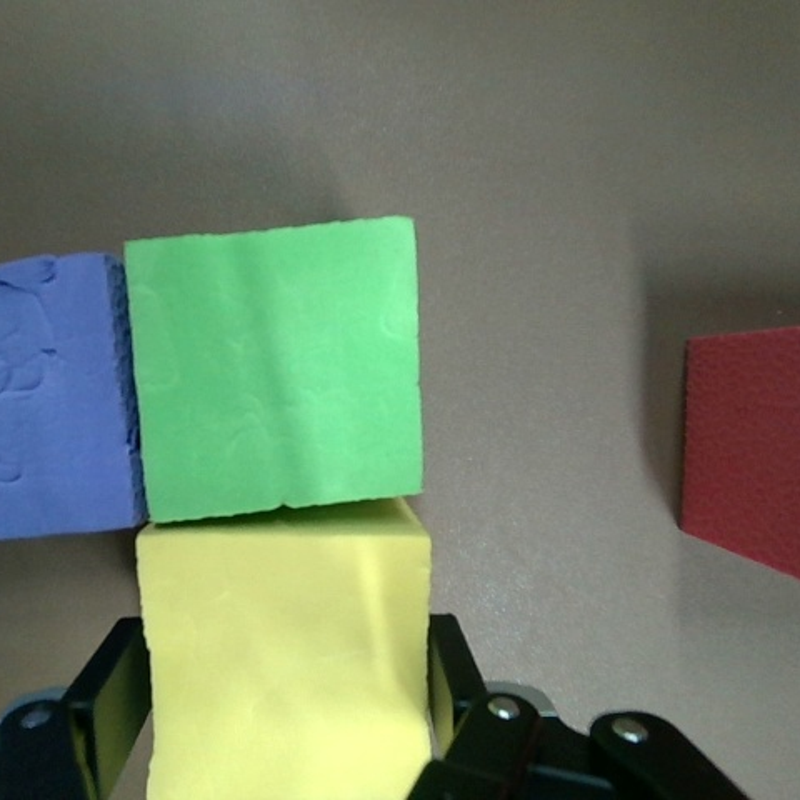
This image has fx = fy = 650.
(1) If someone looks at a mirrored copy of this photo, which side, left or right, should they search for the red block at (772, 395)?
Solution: Left
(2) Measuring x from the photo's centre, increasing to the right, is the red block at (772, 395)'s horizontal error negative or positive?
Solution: Positive
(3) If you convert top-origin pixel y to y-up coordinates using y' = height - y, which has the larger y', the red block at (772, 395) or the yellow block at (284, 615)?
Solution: The red block
